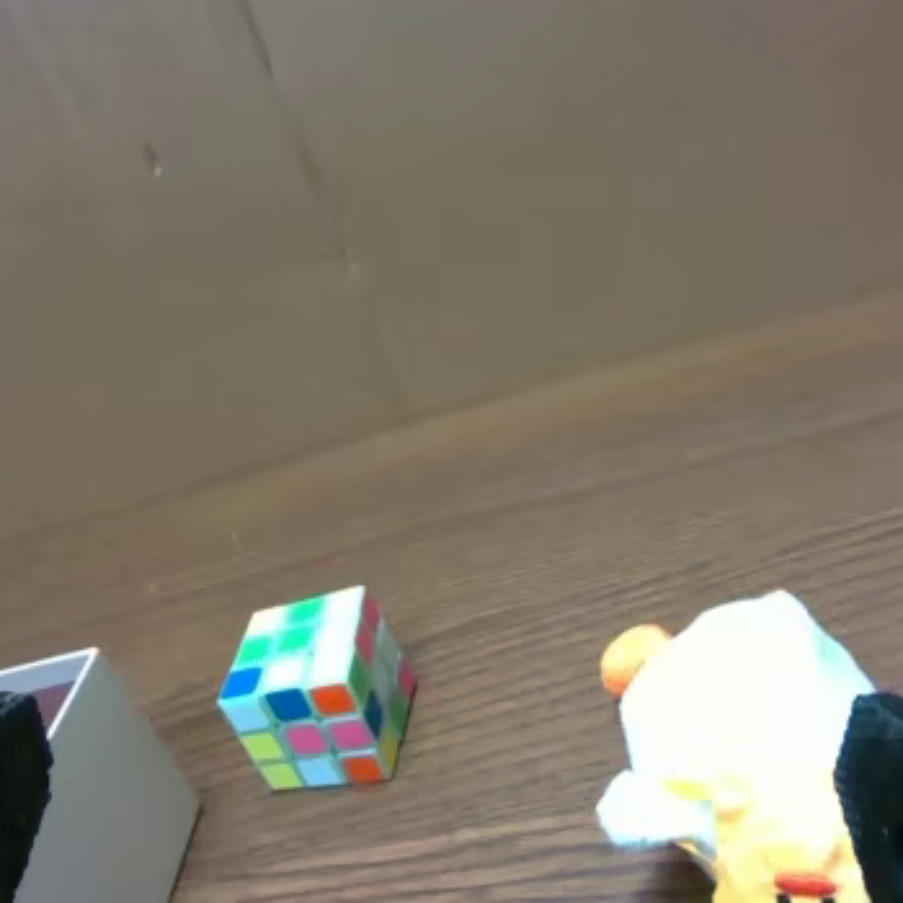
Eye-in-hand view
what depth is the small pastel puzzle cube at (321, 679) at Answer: It's roughly 12.7 in from the lens.
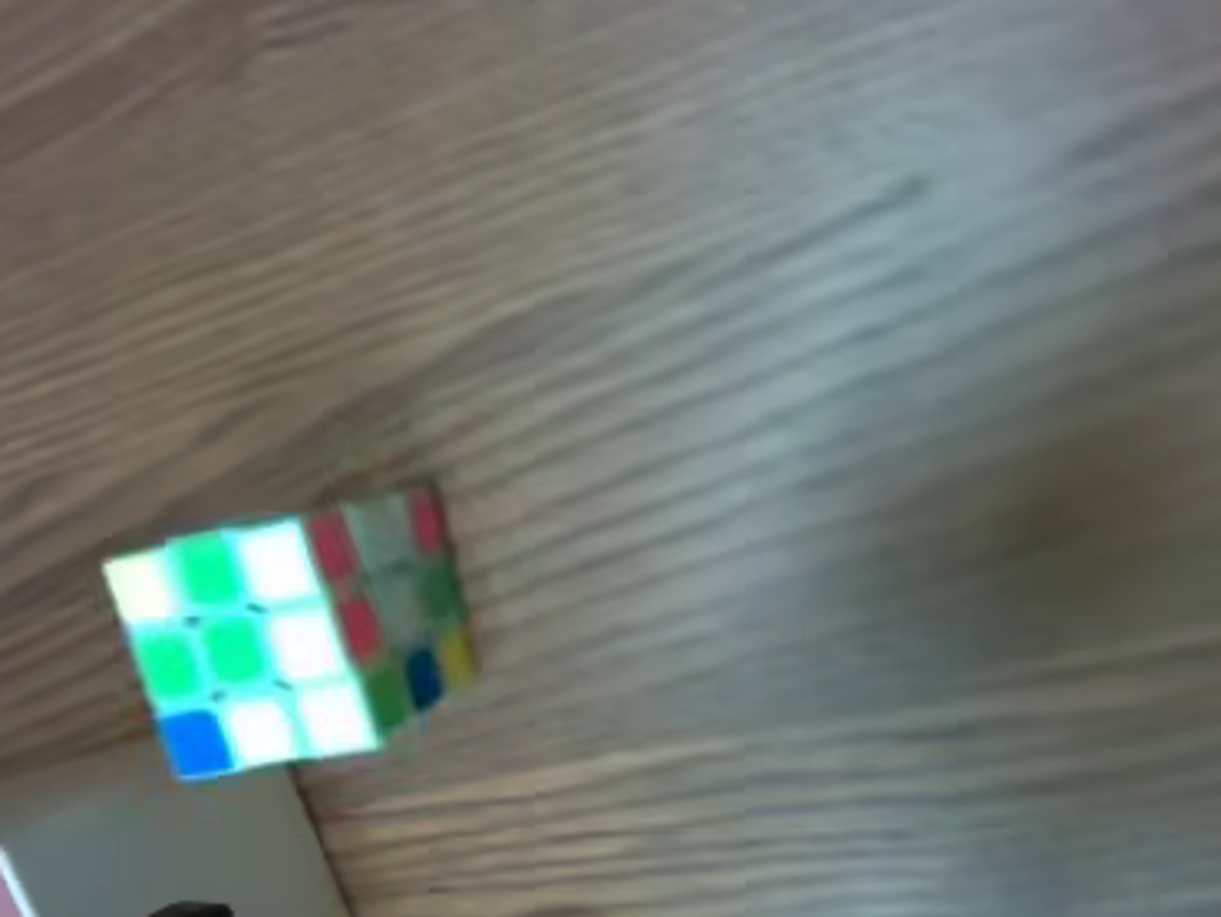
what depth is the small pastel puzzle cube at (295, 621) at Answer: It's roughly 9.5 in from the lens.
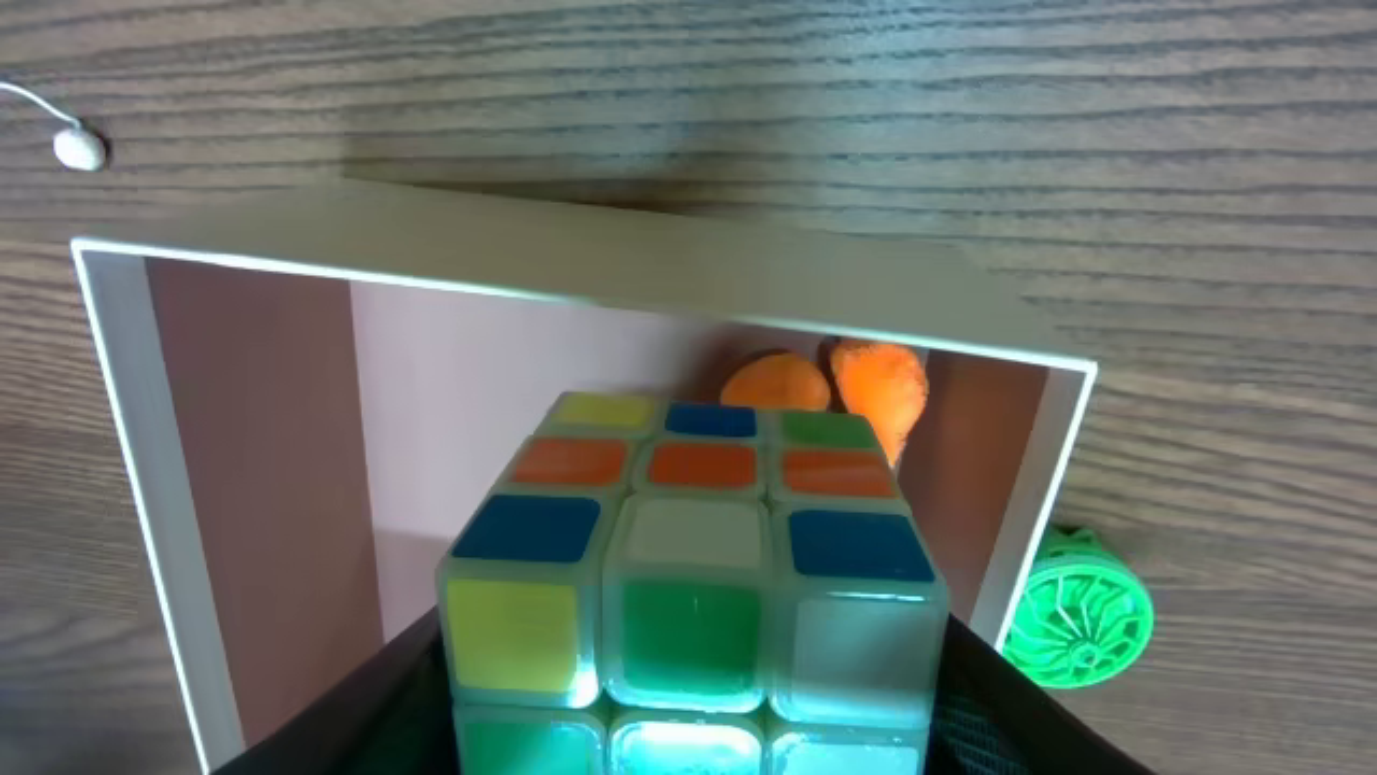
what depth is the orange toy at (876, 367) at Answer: It's roughly 7.5 in from the lens.
